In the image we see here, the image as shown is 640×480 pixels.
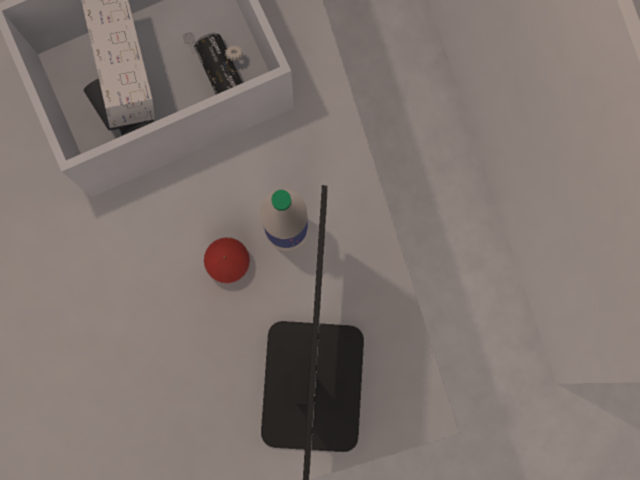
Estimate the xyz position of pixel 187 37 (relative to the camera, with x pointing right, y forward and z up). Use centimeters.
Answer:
(-24.4, 185.7, 37.3)

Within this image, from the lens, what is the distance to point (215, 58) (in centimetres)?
180.0

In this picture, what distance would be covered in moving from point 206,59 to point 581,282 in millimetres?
845

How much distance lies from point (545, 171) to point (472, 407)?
0.694 metres

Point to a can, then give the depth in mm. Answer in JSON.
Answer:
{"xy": [217, 62], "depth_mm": 1798}

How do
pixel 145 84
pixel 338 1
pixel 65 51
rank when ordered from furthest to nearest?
pixel 338 1, pixel 65 51, pixel 145 84

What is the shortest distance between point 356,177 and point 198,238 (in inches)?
12.01

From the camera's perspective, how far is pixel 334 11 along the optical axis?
257.8cm

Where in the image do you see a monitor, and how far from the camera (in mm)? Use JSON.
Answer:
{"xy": [330, 379], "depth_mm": 1764}

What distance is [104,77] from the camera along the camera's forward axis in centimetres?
162.9

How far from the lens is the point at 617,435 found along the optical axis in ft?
7.963

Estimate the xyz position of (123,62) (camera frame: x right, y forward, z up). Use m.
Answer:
(-0.320, 1.642, 0.289)

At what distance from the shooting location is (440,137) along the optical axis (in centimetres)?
253.1

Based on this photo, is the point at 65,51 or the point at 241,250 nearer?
the point at 241,250

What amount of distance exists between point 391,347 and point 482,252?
77.5 cm

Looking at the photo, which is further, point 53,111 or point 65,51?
point 65,51

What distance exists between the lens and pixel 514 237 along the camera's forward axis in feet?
7.960

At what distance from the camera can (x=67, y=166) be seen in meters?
1.603

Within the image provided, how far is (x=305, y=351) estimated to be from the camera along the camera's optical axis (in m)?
1.771
